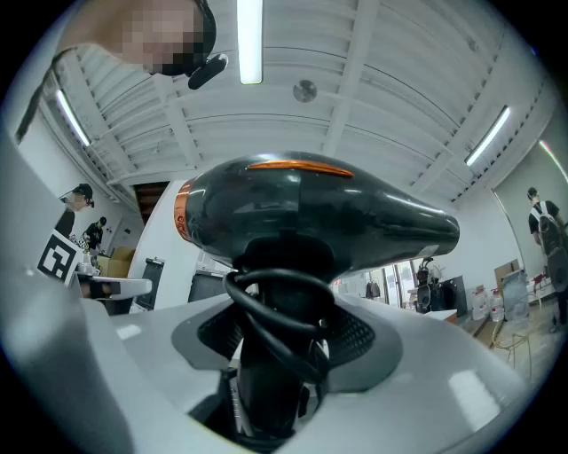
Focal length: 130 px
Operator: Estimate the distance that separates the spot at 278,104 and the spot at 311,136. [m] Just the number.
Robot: 0.56
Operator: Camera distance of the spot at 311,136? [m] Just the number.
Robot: 1.50
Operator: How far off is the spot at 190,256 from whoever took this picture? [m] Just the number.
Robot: 1.28
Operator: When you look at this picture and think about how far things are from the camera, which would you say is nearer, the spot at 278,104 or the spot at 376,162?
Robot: spot at 278,104
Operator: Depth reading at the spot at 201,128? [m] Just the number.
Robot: 1.34
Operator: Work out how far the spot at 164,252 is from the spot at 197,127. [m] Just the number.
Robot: 1.63
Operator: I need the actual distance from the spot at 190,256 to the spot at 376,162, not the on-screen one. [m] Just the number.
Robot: 2.82
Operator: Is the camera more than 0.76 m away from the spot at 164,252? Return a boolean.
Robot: True
